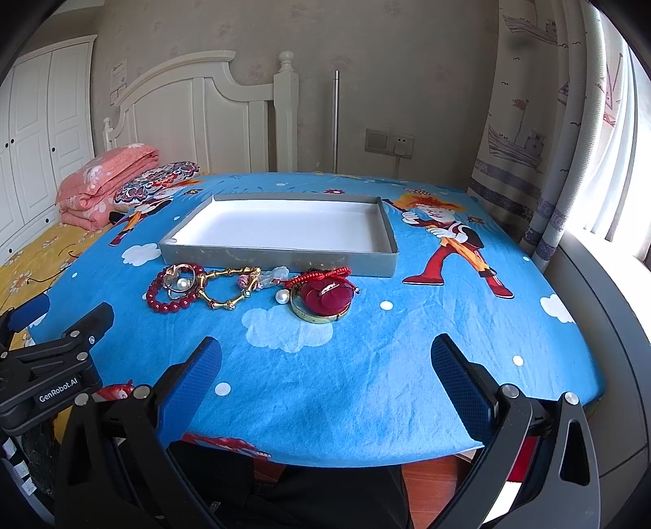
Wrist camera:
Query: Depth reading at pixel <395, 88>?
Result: ~67.0 cm.
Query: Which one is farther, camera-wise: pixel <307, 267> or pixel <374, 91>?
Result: Pixel <374, 91>.
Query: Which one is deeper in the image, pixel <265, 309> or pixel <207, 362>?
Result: Pixel <265, 309>.
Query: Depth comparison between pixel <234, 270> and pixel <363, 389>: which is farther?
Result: Pixel <234, 270>.
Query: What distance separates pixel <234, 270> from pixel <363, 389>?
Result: ~18.5 cm.
